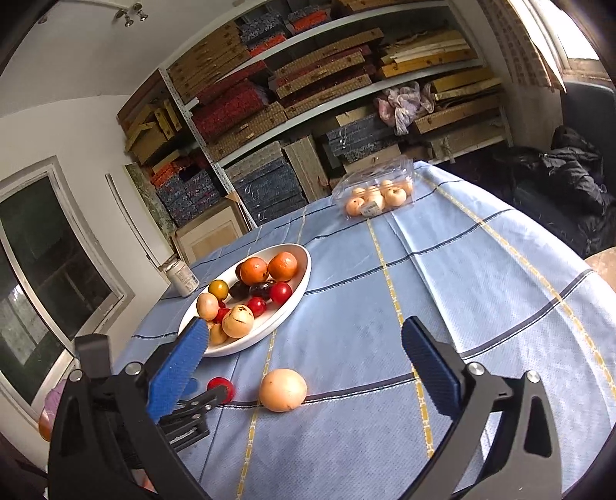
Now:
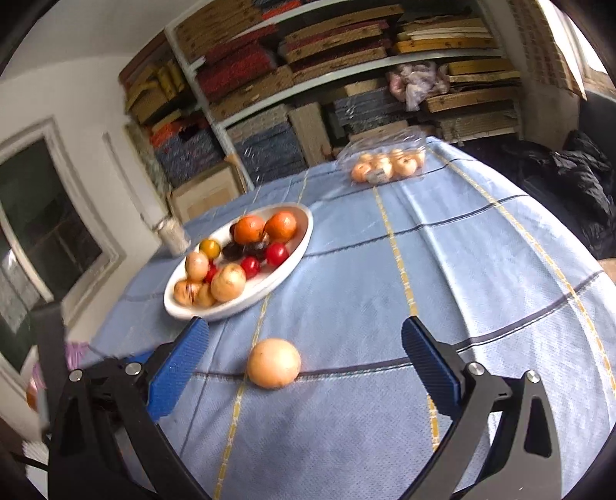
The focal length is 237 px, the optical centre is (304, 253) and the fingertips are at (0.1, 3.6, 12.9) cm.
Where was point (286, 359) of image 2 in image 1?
[293, 385]
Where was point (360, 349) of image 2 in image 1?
[359, 372]
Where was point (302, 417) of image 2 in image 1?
[310, 434]
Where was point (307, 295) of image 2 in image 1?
[309, 328]
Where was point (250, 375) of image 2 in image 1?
[262, 402]
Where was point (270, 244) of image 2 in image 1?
[273, 283]
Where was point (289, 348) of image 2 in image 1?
[295, 376]
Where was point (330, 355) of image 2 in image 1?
[332, 380]
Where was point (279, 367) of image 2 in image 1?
[288, 393]
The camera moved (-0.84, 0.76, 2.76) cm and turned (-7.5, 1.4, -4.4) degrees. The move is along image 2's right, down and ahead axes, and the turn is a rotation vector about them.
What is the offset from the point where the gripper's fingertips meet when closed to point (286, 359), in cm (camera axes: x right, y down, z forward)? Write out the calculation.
Match in image 1: (293, 385)
Lens distortion: too large to triangulate
Estimated depth ≈ 17.7 cm
Right of the camera ≈ -1.5 cm
Down from the camera ≈ 8.6 cm
Offset = (right, down, depth) − fingertips = (-1.5, 8.6, 17.7) − (0.1, 3.6, 12.9) = (-1.6, 5.0, 4.8) cm
Would closing now pinch that exact spot? no
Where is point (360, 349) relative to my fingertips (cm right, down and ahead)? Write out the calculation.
Match in image 1: (359, 372)
Lens distortion: large, but it has little effect on this depth
Without the rotation = (359, 372) rotated by (7.5, -1.4, 4.4) degrees = (343, 338)
Shift in x = 343 − 360 = -17 px
Pixels from centre = 343 − 304 = 39 px
Depth = (focal length × move right − pixels from centre × move ahead) / shift = (237 × (-0.84) − 39 × 2.76) / (-17) = (-199.08 − 107.64) / (-17) = -306.72 / (-17) = 18.0 cm
Right of the camera ≈ 4.7 cm
Down from the camera ≈ 8.0 cm
Offset = (right, down, depth) − fingertips = (4.7, 8.0, 18.0) − (0.1, 3.6, 12.9) = (4.6, 4.4, 5.1) cm
Would closing now pinch that exact spot? no
